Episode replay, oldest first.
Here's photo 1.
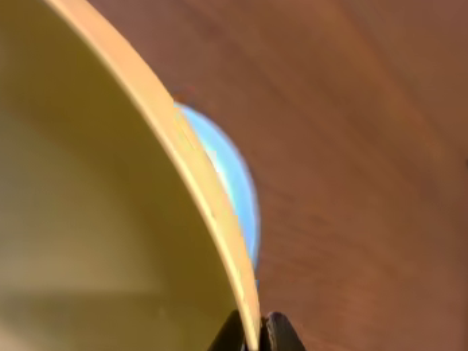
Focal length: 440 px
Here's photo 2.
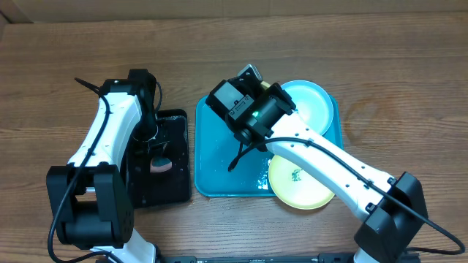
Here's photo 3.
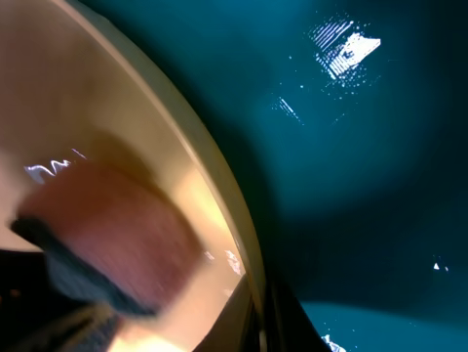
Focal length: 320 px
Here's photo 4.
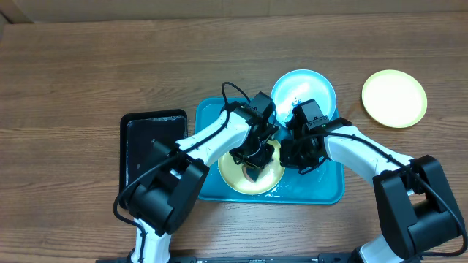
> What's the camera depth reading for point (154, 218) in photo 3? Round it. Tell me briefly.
That's 9 centimeters.
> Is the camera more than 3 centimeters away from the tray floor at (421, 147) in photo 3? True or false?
true
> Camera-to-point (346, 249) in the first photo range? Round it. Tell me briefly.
It's roughly 48 centimeters from the lens.
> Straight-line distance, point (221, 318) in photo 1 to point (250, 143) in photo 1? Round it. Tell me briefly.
Roughly 29 centimeters in a straight line.
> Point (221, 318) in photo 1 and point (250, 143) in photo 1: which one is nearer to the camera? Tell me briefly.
Point (221, 318) in photo 1, it seems.
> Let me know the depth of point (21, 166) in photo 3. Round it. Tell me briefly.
Maybe 13 centimeters.
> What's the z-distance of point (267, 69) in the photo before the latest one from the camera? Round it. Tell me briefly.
Looks like 7 centimeters.
